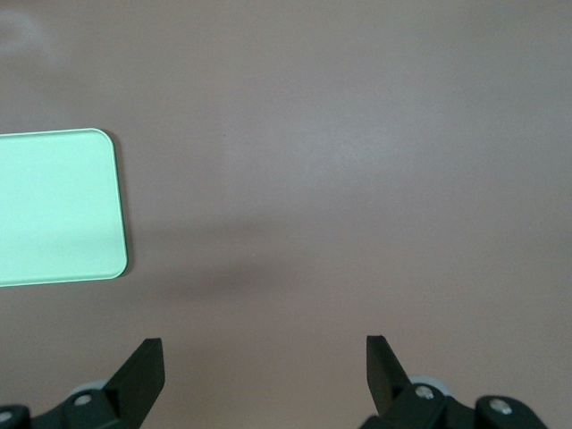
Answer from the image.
Looking at this photo, what's the depth of the surface at [125, 334]? (in centimeters)
Answer: 64.0 cm
What's the depth to the surface at [279, 286]? (in centimeters)
Answer: 63.0 cm
What distance separates the surface at [194, 210] from the surface at [456, 327]? (in centimeters)
Answer: 52.8 cm
distance camera the surface at [101, 272]
(in centimeters)
Answer: 62.2 cm
Depth estimate for the surface at [194, 210], please. (in centimeters)
Answer: 61.4 cm
Depth reading at the surface at [517, 144]? (in centimeters)
Answer: 60.2 cm
